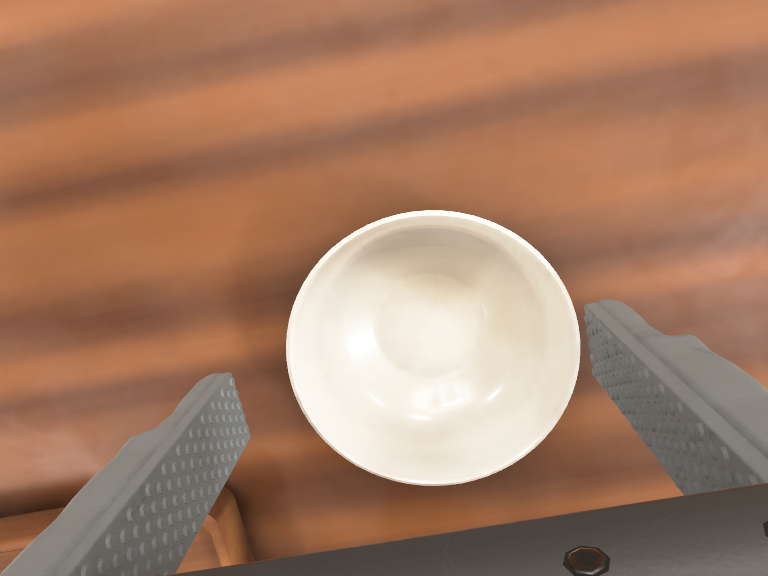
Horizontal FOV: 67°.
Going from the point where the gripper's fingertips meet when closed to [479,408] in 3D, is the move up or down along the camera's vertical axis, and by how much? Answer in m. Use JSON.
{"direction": "down", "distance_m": 0.021}

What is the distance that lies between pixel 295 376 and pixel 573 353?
95 millimetres

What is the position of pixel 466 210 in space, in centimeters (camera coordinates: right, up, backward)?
(3.2, 3.0, -22.6)

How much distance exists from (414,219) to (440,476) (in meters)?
0.094

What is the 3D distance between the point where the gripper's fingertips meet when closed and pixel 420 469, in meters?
0.051

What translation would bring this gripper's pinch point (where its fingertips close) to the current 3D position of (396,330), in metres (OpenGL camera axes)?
(-0.003, 0.010, -0.049)

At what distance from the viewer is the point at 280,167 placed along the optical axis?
8.87 inches

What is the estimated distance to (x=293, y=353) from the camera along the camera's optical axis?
0.661 ft

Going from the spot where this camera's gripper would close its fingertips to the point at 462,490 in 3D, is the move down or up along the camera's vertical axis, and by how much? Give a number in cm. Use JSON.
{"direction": "down", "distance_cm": 6.2}

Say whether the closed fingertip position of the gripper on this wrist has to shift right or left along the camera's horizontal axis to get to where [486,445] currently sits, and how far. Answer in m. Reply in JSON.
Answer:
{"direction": "right", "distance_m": 0.030}

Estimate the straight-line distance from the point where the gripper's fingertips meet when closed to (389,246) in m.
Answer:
0.054

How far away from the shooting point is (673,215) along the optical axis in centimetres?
22.2

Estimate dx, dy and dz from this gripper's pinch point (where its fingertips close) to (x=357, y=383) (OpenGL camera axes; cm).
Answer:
(-1.9, -1.1, -4.8)

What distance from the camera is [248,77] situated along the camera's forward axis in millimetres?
218

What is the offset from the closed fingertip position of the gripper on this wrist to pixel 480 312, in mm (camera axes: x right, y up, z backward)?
(30, 17, -45)

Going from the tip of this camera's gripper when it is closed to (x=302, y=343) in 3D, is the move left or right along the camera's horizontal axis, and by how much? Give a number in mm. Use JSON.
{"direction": "left", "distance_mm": 37}

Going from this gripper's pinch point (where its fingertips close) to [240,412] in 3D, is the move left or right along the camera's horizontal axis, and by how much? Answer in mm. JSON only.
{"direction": "left", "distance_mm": 54}

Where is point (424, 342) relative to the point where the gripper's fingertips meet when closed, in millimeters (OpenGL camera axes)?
(8, 5, -49)

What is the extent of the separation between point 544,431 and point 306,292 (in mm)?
95

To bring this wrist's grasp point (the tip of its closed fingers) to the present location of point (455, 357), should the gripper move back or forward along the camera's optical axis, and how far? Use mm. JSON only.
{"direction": "forward", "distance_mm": 50}
